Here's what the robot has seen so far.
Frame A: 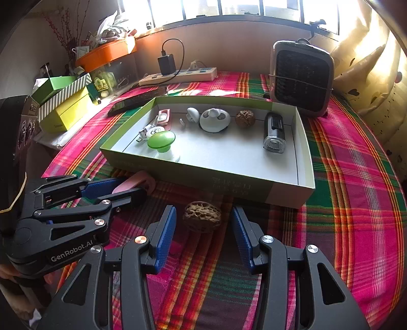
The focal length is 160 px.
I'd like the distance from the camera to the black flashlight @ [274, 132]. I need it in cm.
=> 17.1
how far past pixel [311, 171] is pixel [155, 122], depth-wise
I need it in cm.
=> 12.4
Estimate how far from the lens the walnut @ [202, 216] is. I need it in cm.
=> 11.2
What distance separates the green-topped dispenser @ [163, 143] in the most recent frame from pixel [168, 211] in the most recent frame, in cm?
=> 8.1
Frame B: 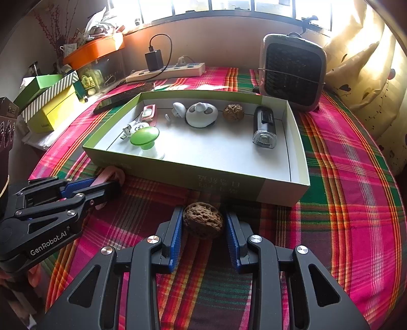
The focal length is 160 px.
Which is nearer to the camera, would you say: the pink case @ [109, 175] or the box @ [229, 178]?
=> box
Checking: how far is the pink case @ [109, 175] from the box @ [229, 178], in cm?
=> 11.6
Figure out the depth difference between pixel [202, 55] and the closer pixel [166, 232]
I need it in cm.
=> 36.1
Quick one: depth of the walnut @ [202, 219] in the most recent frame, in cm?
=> 9.7
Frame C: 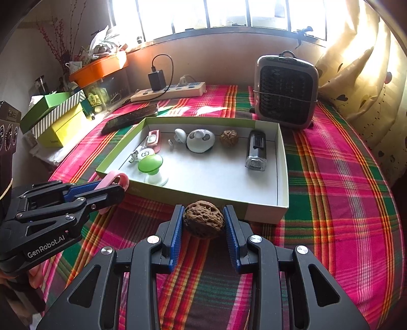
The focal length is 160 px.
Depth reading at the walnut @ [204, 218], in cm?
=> 9.9
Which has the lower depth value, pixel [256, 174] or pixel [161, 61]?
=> pixel [256, 174]
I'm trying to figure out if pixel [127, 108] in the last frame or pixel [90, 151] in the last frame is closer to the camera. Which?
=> pixel [90, 151] in the last frame
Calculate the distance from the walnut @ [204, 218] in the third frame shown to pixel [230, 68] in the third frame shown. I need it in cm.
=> 54.1
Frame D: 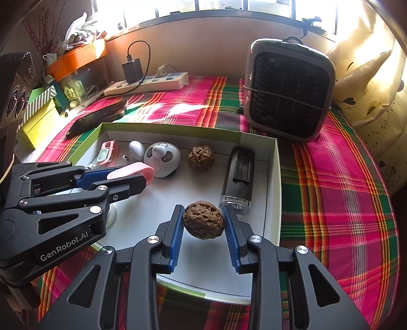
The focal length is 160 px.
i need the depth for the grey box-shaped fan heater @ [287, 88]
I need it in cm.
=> 14.4
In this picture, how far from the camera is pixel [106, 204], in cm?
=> 8.5
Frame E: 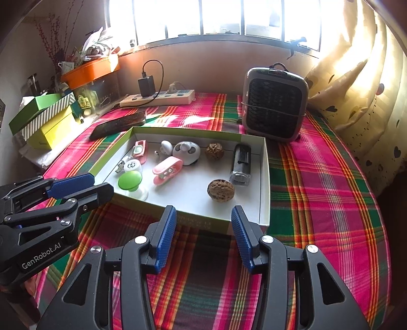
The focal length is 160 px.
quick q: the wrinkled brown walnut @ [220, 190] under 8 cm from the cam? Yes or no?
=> no
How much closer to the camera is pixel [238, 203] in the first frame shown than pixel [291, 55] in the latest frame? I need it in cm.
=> 20.0
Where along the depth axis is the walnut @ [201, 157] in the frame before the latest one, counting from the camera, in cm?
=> 15.1
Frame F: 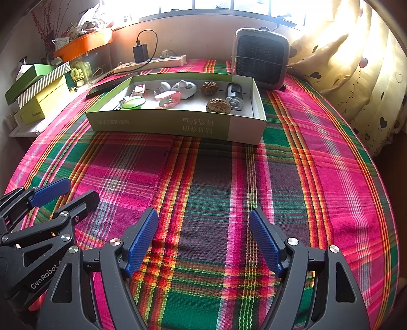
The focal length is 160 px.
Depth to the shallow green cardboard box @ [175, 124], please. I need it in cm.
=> 16.8
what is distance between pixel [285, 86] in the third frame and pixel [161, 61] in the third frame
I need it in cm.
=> 51.6
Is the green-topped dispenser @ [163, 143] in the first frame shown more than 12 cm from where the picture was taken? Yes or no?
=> yes
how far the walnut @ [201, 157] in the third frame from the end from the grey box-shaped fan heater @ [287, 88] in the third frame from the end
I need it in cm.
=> 13.0
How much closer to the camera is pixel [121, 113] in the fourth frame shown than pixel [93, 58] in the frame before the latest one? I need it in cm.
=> 8.1
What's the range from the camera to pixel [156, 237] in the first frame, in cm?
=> 8.0
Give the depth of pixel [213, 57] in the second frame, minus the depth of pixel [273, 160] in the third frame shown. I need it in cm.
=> 23.8
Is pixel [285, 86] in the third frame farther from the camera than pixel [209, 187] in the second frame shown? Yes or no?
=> yes
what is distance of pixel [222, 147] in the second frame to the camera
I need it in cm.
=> 17.8
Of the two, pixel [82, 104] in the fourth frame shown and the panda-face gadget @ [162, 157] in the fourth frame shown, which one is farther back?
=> pixel [82, 104] in the fourth frame shown
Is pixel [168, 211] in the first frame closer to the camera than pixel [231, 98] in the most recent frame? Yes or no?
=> yes
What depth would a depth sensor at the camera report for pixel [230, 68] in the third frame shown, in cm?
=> 46.1
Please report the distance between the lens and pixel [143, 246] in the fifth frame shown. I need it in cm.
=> 7.2
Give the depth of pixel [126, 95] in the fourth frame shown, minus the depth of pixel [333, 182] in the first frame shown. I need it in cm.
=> 21.9
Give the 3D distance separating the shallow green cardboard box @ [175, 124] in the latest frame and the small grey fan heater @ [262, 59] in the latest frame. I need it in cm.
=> 23.0
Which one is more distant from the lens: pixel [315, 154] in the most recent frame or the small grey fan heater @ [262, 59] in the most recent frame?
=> small grey fan heater @ [262, 59] in the most recent frame
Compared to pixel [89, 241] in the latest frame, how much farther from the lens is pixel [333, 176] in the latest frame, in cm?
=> 4.2
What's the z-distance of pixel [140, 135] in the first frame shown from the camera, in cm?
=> 21.6
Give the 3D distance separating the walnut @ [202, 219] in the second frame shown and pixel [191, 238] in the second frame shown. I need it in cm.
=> 3.2
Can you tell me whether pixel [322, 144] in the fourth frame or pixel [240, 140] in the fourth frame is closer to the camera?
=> pixel [240, 140] in the fourth frame
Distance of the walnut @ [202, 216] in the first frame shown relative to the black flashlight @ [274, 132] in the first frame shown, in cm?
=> 13.2
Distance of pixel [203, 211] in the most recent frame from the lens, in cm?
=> 12.5
